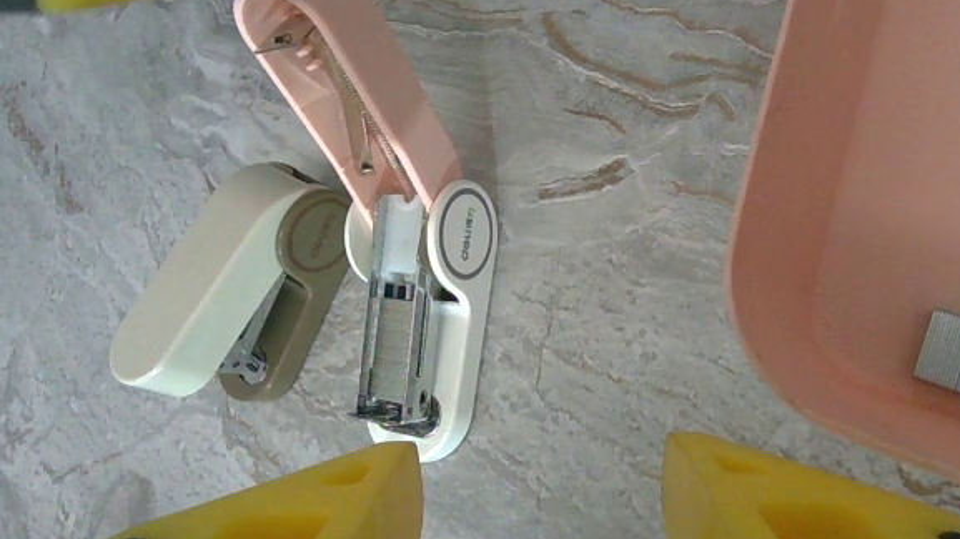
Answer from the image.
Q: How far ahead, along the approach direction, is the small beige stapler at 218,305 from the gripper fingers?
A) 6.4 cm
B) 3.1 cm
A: A) 6.4 cm
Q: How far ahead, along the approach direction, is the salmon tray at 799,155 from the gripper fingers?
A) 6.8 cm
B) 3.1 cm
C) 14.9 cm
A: B) 3.1 cm
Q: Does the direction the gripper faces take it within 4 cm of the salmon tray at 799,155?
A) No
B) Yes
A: A) No
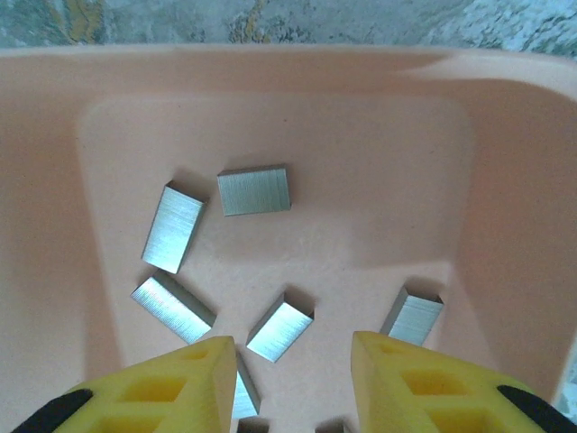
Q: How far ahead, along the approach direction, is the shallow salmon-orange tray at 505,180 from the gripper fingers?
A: 1.0 cm
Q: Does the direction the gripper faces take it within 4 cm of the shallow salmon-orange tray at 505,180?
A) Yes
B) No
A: B) No
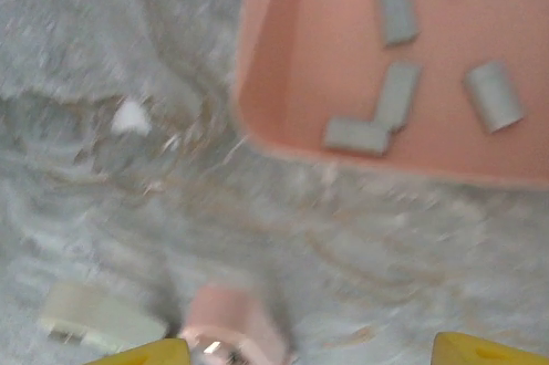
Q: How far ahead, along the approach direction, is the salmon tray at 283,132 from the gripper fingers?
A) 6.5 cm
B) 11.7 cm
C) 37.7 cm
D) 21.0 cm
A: B) 11.7 cm
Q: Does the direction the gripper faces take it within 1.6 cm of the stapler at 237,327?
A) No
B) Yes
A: A) No
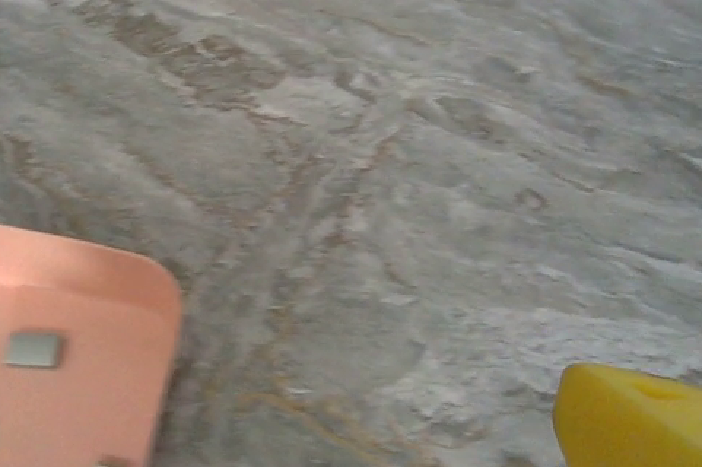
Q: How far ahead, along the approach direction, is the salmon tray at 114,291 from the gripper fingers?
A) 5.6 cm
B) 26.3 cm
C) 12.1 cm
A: C) 12.1 cm
